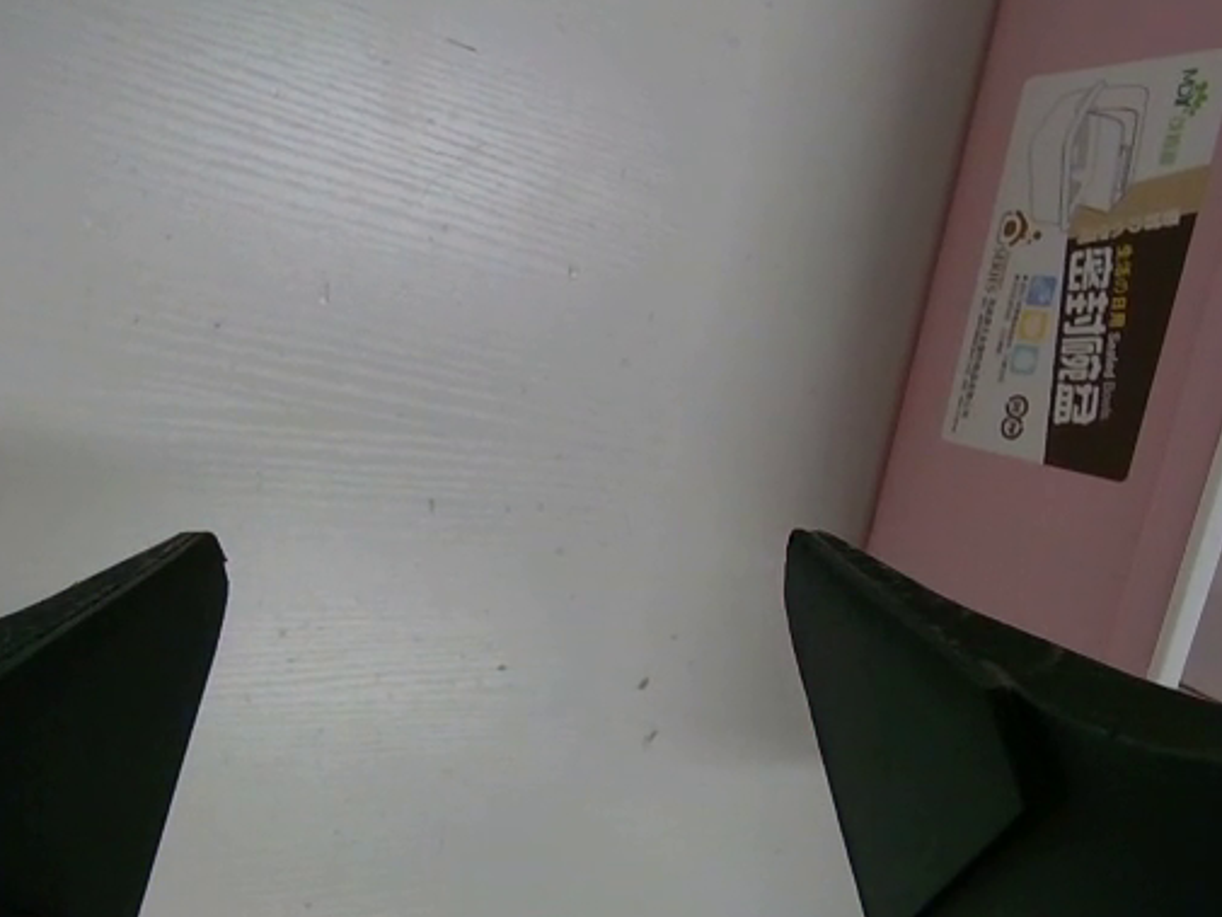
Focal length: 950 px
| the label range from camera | 34.3 centimeters |
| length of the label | 14.8 centimeters |
